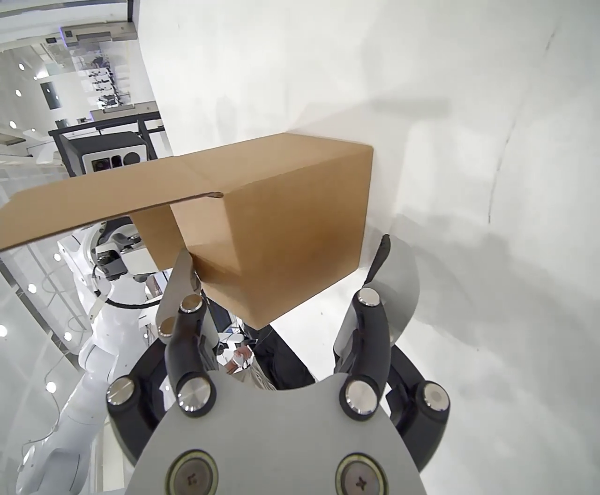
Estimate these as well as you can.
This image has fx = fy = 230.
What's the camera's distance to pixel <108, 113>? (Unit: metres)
Somewhere near 2.782 metres.

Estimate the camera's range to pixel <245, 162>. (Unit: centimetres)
It's roughly 9.7 centimetres from the lens.

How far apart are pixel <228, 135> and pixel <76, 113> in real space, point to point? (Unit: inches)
Close to 200.1 inches.

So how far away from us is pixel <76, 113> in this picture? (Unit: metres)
It's about 3.510 metres away.

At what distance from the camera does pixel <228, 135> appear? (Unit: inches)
Its depth is about 10.2 inches.

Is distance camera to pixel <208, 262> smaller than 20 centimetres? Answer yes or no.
yes

